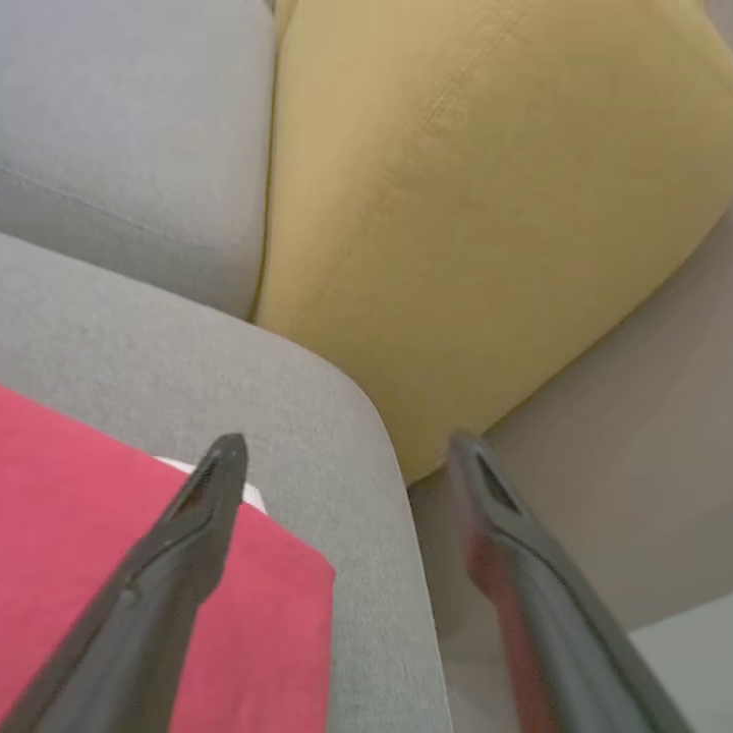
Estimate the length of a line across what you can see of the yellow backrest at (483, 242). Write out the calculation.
True span: about 39.2 cm
Opposite edges: (265, 242), (700, 242)
Span in the image = 700 - 265 = 435 px
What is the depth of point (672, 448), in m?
0.43
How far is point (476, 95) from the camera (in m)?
0.33
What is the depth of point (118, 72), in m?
0.50
